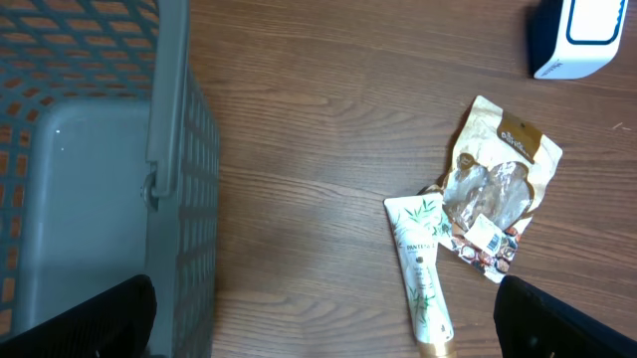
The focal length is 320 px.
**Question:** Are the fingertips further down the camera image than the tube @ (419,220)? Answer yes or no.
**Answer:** yes

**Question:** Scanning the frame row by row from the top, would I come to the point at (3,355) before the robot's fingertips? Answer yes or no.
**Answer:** no

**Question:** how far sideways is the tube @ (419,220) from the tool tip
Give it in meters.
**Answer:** right 0.133 meters

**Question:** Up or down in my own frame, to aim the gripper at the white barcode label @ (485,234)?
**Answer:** down

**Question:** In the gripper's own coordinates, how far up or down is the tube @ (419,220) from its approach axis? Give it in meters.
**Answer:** down 0.166 meters

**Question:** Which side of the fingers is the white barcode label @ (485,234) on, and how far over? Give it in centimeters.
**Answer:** right 22.3 centimeters

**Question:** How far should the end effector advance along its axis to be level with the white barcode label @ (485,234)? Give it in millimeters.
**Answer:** 286 millimeters

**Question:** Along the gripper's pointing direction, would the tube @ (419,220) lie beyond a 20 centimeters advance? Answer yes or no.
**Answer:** yes

